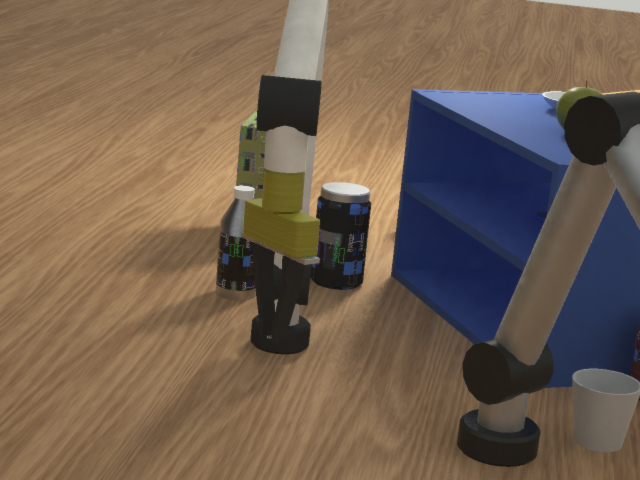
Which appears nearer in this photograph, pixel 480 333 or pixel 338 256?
pixel 480 333

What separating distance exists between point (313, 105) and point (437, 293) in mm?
707

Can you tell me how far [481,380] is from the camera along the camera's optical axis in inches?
64.75

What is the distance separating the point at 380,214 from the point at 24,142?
30.70 inches

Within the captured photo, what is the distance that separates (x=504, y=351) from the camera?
1.623 m

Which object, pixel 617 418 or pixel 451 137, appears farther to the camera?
pixel 451 137

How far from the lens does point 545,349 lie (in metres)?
1.662

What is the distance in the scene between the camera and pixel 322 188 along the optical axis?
2201 mm

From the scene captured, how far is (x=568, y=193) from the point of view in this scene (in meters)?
1.538

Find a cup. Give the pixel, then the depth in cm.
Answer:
(603,408), 169.4 cm

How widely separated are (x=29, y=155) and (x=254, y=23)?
2187 millimetres

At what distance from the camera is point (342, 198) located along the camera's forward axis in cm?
217.7

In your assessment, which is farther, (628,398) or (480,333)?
(480,333)

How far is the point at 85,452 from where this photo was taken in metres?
1.586

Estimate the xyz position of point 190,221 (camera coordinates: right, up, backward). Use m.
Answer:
(-0.223, 0.032, -2.507)

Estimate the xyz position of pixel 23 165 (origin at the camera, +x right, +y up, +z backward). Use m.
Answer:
(-0.564, 0.142, -2.773)

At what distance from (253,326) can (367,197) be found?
350mm

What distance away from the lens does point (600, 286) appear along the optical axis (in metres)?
1.884
